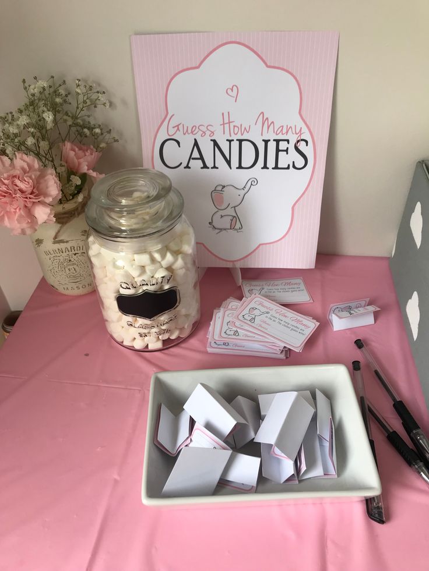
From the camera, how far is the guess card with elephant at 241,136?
0.715 m
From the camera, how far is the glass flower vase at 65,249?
0.752 m
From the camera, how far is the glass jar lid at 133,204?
0.650 m
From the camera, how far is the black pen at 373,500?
0.582 m
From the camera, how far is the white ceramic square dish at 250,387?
0.656 m
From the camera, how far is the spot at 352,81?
0.683 m
